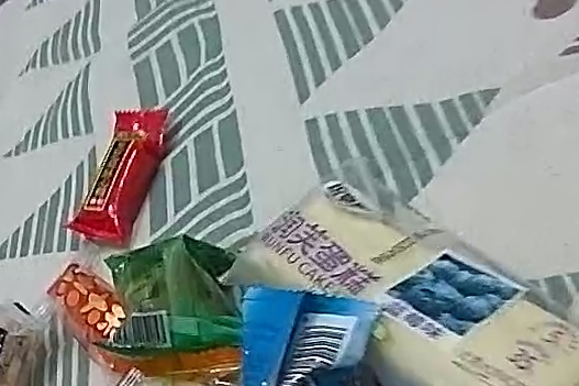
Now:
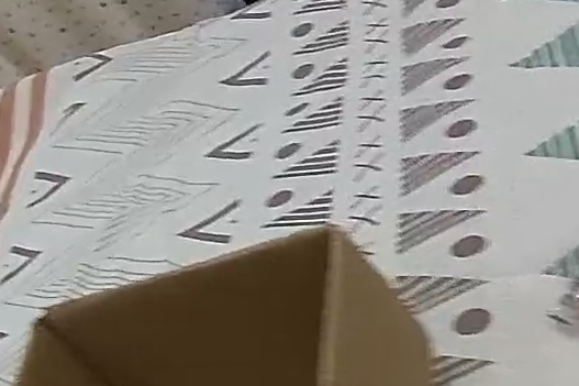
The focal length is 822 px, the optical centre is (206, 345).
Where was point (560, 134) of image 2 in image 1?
[20, 228]
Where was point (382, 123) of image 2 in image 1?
out of view
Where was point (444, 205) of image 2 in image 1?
out of view
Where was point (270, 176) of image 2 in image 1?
out of view
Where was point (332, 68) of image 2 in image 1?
out of view
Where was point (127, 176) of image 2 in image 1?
out of view
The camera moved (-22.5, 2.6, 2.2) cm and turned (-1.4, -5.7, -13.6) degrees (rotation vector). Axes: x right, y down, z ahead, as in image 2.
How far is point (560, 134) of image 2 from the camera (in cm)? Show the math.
Match in image 1: (20, 228)
Lens distortion: too large to triangulate
Depth by eye ≈ 39.4 cm
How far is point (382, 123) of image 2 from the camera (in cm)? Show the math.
Match in image 1: out of view, so can't triangulate
Depth by eye ≈ 48.4 cm
